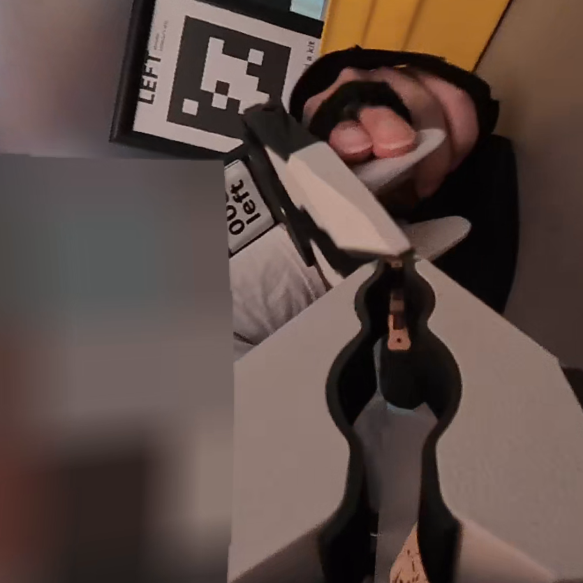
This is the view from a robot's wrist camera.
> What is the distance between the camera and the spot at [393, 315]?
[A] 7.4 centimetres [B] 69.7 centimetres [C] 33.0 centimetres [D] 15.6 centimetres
[D] 15.6 centimetres
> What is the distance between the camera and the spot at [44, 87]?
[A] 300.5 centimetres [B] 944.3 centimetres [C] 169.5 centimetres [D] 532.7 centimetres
[C] 169.5 centimetres
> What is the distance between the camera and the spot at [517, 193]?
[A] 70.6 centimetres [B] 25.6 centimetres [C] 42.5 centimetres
[B] 25.6 centimetres
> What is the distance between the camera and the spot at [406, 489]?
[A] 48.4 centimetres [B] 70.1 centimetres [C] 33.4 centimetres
[C] 33.4 centimetres
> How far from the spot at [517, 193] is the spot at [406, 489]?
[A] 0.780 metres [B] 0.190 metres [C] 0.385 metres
[B] 0.190 metres
